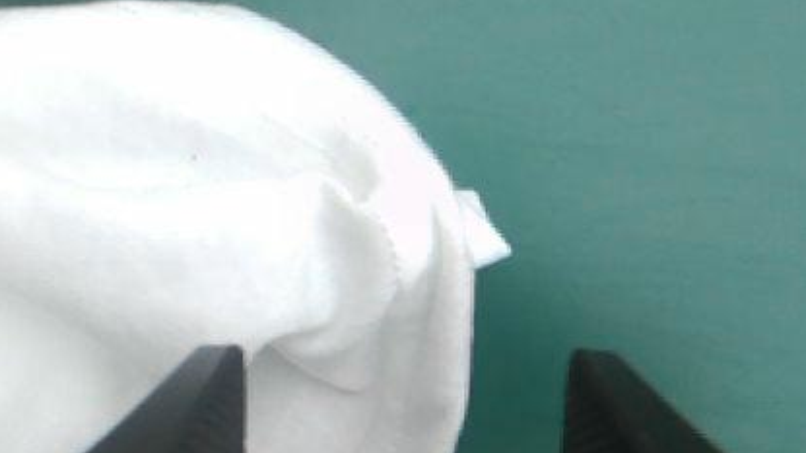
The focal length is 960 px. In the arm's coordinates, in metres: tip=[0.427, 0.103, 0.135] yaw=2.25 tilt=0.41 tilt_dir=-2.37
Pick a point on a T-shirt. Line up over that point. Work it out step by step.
T-shirt: at (67, 232)
Where the gripper would land: (409, 371)
Error right in the image: about -0.049 m
Error up in the image: about 0.022 m
Image right, in the arm's axes = (cos(yaw), sin(yaw)) = (cos(2.25), sin(2.25)) = (-0.628, 0.778)
Image up, in the arm's axes = (-sin(yaw), cos(yaw)) = (-0.778, -0.628)
Move = error right * image right + error up * image up = -0.049 * (-0.628, 0.778) + 0.022 * (-0.778, -0.628) = (0.014, -0.052) m
Goal = tip + move = (0.427, 0.103) + (0.014, -0.052) = (0.441, 0.051) m
Length of the move = sqrt(0.014^2 + (-0.052)^2) = 0.054 m
Lined up before the move (within 0.02 m)? 0.054 >= 0.02, so no
